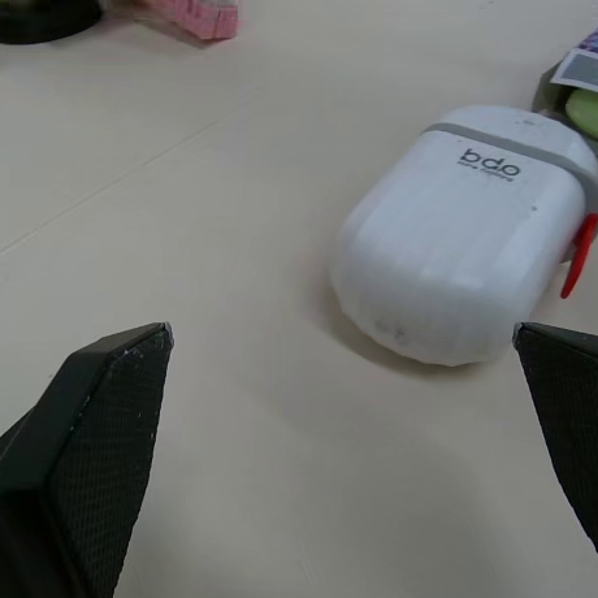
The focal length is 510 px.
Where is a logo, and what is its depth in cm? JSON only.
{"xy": [472, 159], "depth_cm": 16.6}
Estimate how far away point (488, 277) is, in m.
0.136
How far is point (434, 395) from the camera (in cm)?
15.3
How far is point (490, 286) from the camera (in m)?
0.135
